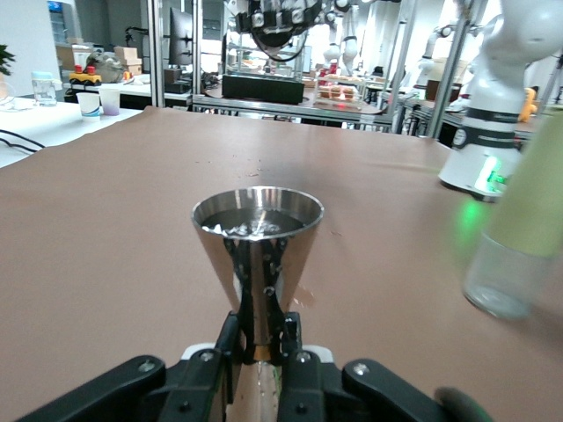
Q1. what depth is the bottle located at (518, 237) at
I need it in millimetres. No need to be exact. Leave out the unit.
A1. 362

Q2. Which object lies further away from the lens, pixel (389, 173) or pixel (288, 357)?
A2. pixel (389, 173)

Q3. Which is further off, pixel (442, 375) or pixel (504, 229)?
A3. pixel (504, 229)

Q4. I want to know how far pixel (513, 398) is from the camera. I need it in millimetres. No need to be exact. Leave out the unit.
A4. 290

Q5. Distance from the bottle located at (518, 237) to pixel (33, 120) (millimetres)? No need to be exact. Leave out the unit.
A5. 1249

